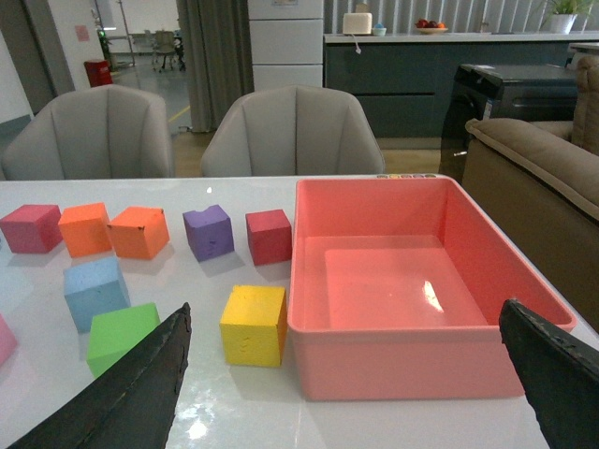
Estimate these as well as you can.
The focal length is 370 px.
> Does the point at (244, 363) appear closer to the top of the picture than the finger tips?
No.
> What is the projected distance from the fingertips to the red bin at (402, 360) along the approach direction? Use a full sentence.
The approach depth from the fingertips to the red bin at (402, 360) is about 152 mm.
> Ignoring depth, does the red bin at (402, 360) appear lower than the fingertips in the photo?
Yes.
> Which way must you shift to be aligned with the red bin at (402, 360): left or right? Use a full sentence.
With respect to the fingers, the red bin at (402, 360) is located on the right.
